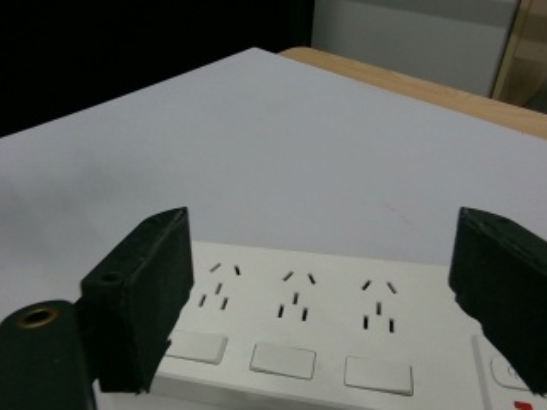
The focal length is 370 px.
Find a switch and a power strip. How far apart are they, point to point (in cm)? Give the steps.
Switch: pixel (373, 374), depth ≈ 16.6 cm
Power strip: pixel (311, 330), depth ≈ 18.4 cm
Offset in the image plane ≈ 3.0 cm
Depth offset = 18.4 - 16.6 = 1.8 cm
Distance = √(offset in the image plane² + depth offset²) = √(3.0² + 1.8²) = 3.5 cm
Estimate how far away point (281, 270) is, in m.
0.215
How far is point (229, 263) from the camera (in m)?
0.221
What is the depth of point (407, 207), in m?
0.285
